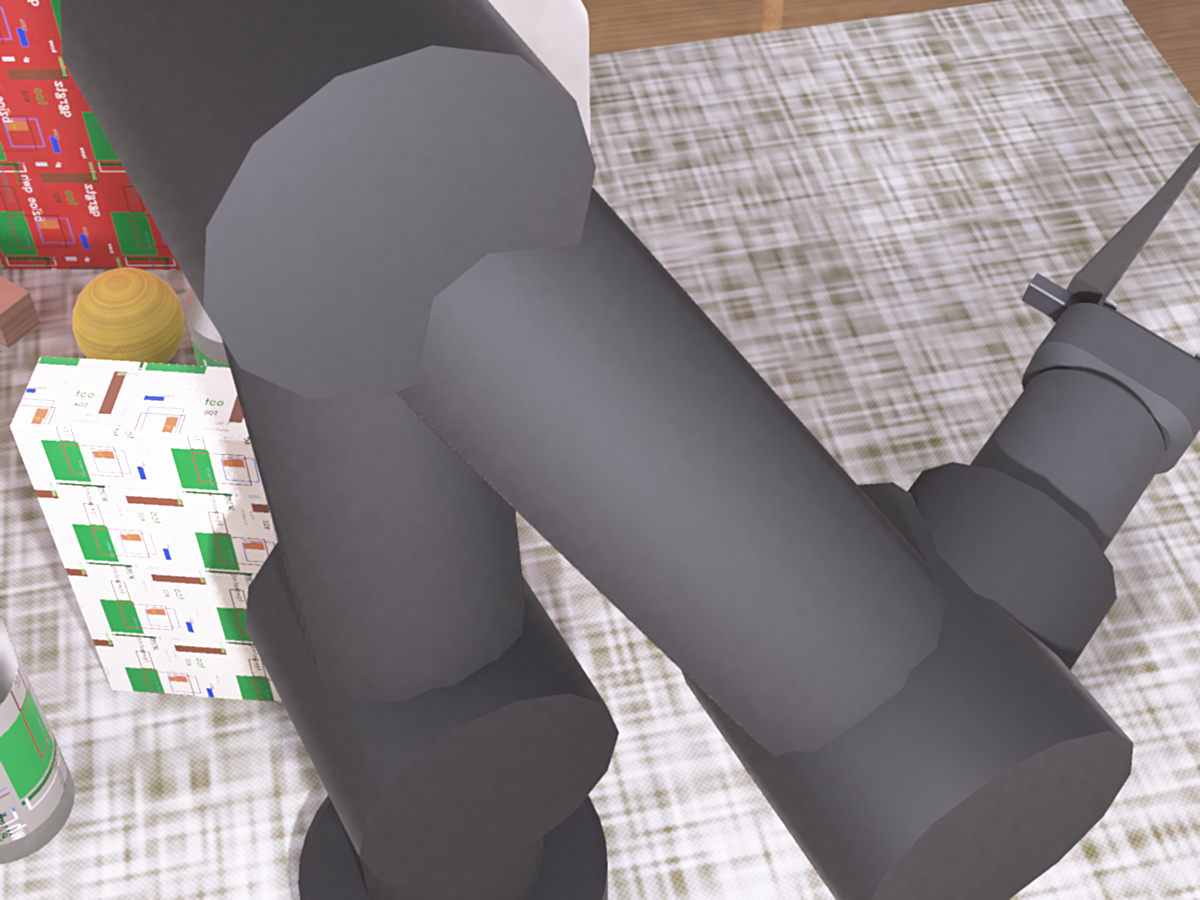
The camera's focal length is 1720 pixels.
Measure how far the point at (725, 187) and the box @ (153, 518) are from each other.
[a] 0.244 metres
[b] 0.454 metres
b
Which is closer to the camera if you compare the box @ (153, 518) and the ball @ (128, 318)?
[a] the ball
[b] the box
b
Please tell me the depth of the point at (518, 743) as seen from the camera.
[a] 0.548 metres
[b] 1.115 metres
[c] 0.270 metres
a
